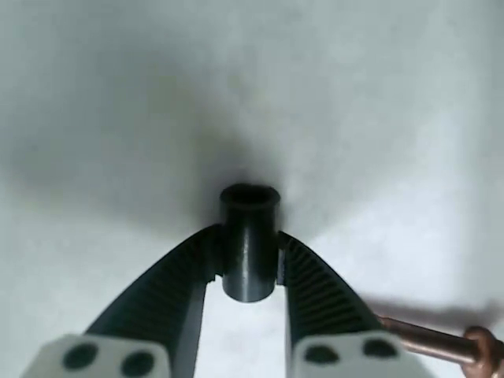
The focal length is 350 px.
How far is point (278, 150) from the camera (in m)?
0.116
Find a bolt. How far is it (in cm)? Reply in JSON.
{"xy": [432, 339], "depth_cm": 13.3}
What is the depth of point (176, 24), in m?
0.101
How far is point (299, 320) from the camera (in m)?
0.087
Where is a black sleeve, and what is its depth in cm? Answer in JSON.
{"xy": [250, 237], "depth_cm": 11.2}
